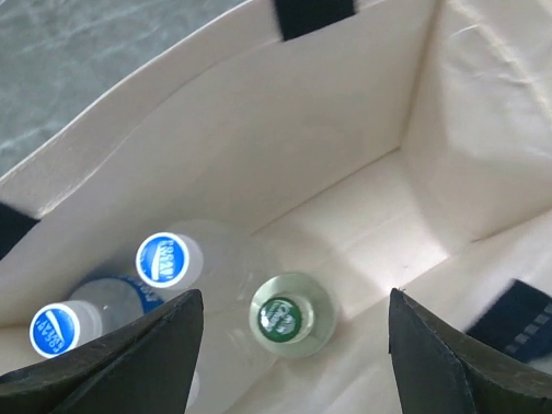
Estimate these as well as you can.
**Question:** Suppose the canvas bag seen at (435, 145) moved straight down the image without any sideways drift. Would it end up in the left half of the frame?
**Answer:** No

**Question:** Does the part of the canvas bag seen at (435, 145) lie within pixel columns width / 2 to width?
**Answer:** Yes

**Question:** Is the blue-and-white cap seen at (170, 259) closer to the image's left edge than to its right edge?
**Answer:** Yes

